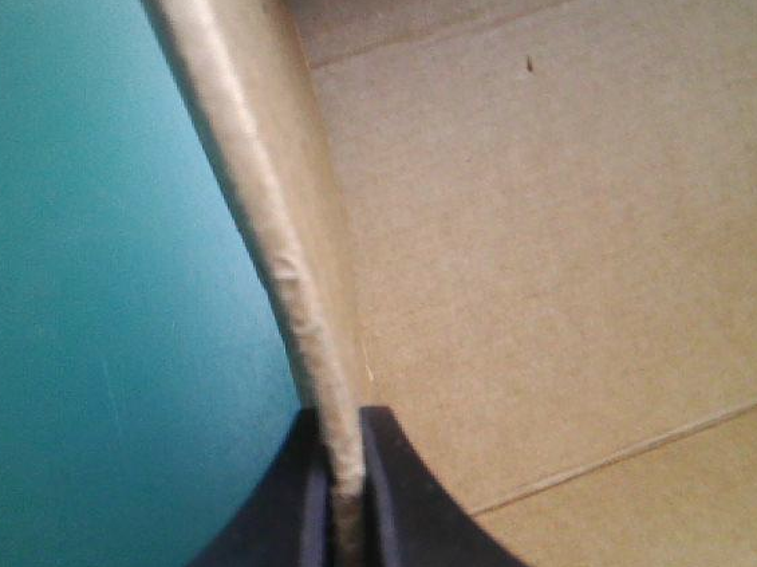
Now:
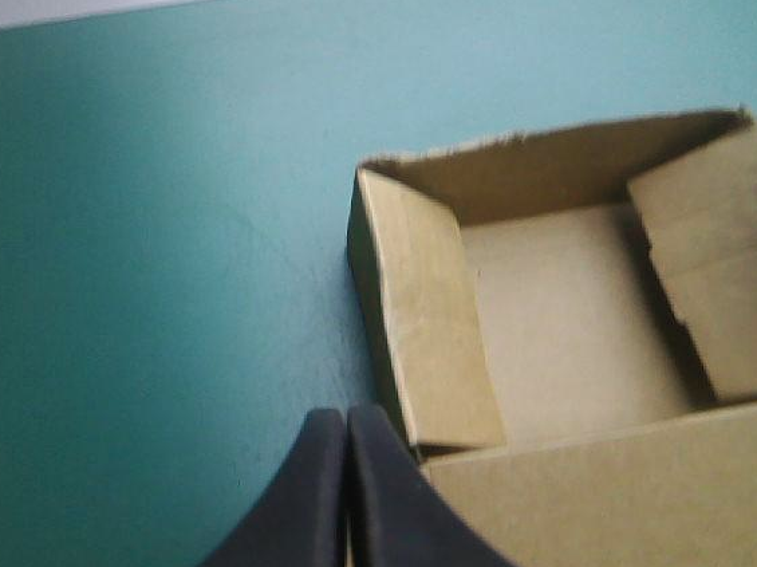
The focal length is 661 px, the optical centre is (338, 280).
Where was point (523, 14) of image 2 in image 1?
out of view
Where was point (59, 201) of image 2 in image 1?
out of view
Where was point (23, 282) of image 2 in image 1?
out of view
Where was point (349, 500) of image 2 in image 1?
on the gripper
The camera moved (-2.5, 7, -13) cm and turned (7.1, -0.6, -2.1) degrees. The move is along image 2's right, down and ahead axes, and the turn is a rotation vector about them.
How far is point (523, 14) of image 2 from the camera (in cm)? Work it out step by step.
In image 1: out of view, so can't triangulate
Estimated depth ≈ 62.0 cm
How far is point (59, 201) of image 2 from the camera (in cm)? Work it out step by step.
In image 1: out of view, so can't triangulate
Estimated depth ≈ 52.0 cm
